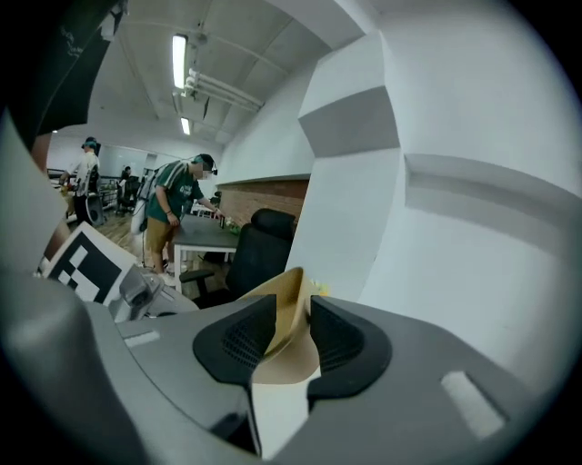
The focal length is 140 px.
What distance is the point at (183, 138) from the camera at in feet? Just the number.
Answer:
10.7
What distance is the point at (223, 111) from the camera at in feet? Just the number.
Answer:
7.7
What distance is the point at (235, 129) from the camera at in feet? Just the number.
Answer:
9.8
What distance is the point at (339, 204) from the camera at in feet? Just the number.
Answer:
1.7
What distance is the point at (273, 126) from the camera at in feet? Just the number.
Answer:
4.2
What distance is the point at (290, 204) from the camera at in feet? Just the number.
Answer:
3.6
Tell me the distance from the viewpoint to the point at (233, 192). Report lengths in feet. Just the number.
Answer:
8.1
